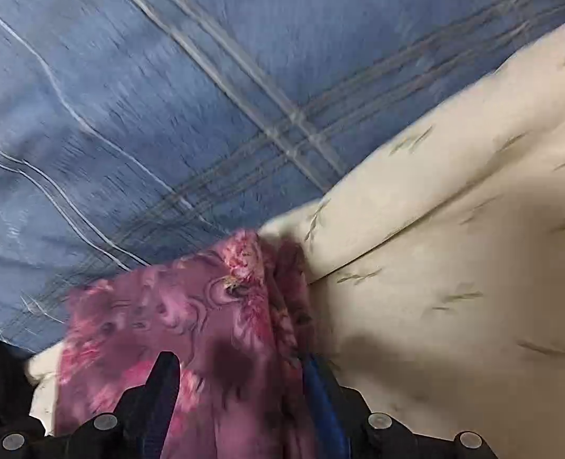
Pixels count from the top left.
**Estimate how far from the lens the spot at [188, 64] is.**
Approx. 5.2 in

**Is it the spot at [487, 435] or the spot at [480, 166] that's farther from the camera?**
The spot at [480, 166]

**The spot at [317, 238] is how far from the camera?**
Approx. 6.5 in

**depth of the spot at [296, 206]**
Approx. 6.9 in

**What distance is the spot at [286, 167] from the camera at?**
Approx. 6.3 in

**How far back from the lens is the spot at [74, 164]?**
Approx. 6.4 in

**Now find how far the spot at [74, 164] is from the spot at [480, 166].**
Approx. 8.5 in

